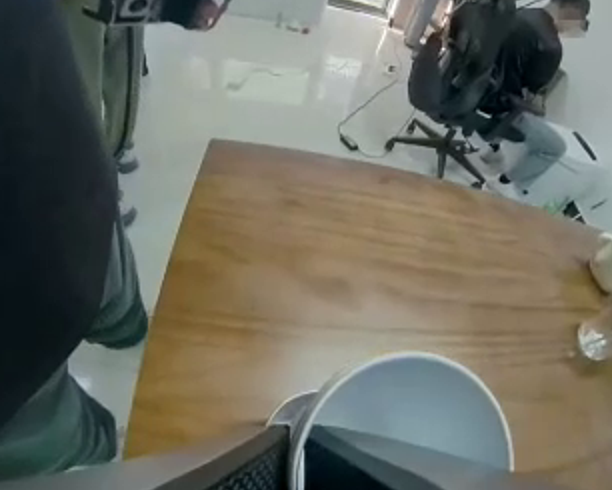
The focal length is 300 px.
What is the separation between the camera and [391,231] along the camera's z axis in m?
0.392

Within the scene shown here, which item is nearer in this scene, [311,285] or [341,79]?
[311,285]

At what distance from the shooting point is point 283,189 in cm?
39.8

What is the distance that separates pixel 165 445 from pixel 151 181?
141.1cm

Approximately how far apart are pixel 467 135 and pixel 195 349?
1.765 metres

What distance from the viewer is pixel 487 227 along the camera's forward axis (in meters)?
0.442

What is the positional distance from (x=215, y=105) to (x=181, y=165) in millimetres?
582

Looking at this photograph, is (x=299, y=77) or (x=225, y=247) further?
(x=299, y=77)

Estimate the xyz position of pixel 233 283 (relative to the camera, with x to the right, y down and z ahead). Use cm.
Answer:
(-7.6, 3.9, 30.5)

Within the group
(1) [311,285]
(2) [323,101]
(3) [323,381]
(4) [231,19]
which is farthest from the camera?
(4) [231,19]

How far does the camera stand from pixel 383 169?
1.528 ft

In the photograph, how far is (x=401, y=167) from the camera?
5.674 feet

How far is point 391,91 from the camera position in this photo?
7.560ft

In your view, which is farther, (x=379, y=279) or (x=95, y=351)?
(x=95, y=351)

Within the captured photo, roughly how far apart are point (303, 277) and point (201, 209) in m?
0.150

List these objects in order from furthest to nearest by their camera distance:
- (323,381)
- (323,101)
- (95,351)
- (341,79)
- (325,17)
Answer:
(325,17) → (341,79) → (323,101) → (95,351) → (323,381)

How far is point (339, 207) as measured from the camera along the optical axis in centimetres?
39.8

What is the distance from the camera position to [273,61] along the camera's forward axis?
225.9 cm

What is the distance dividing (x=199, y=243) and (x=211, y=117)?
1647mm

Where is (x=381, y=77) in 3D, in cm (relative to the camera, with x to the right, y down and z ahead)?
(64.9, -145.9, 243.5)

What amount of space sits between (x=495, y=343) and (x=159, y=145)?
1.706 meters

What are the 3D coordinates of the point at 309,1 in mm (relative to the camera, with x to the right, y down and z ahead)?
(48, -2488, 2655)

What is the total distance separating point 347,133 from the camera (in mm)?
1831
